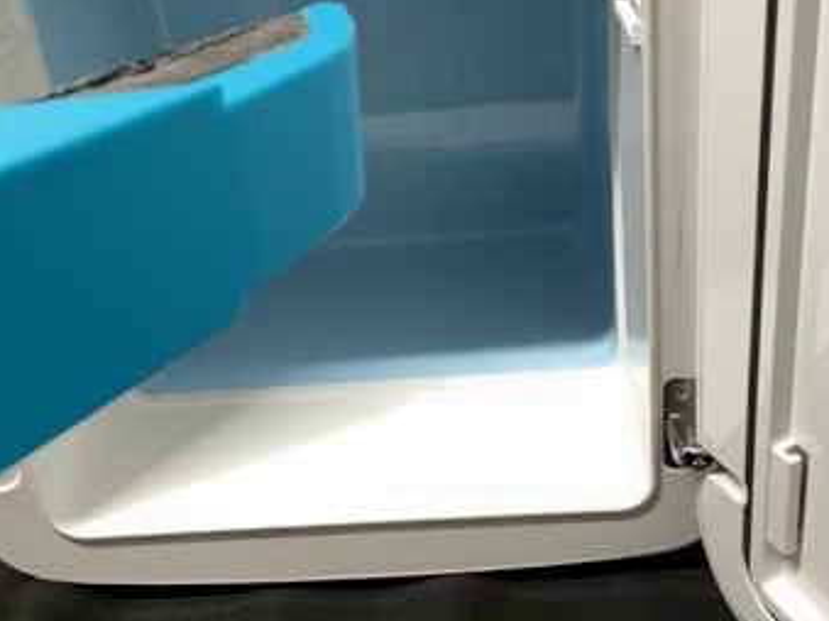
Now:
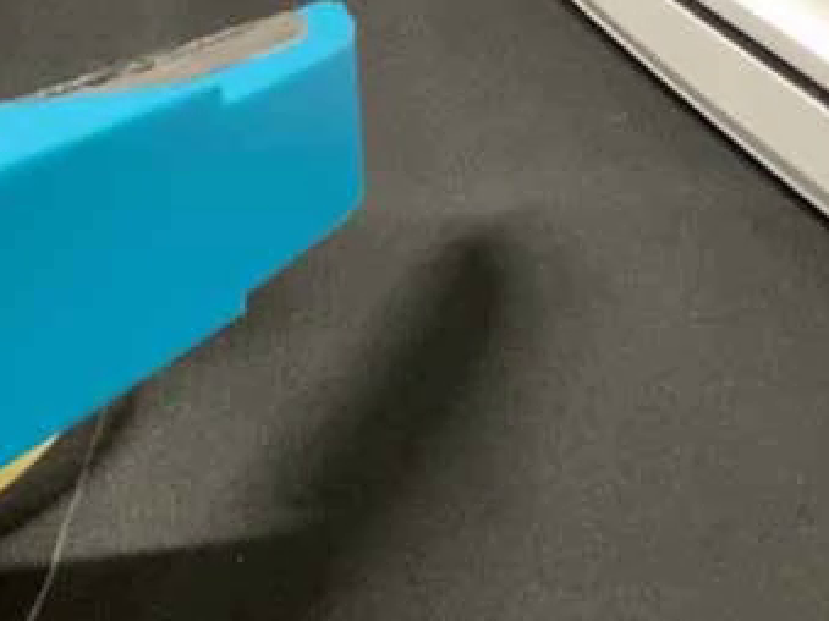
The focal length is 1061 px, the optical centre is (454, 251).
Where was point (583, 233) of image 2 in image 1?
out of view
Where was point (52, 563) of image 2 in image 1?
out of view
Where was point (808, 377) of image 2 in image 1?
out of view
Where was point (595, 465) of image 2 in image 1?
out of view
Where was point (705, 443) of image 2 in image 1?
out of view
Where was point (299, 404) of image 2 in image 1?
out of view
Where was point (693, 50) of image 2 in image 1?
out of view
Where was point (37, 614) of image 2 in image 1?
out of view
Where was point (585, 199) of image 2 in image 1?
out of view
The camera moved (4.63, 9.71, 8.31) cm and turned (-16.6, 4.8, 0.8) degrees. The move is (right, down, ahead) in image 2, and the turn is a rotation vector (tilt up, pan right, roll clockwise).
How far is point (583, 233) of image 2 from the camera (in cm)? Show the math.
In image 1: out of view, so can't triangulate
Estimated depth ≈ 21.9 cm
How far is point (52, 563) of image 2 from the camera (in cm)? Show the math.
In image 1: out of view, so can't triangulate
Estimated depth ≈ 17.5 cm
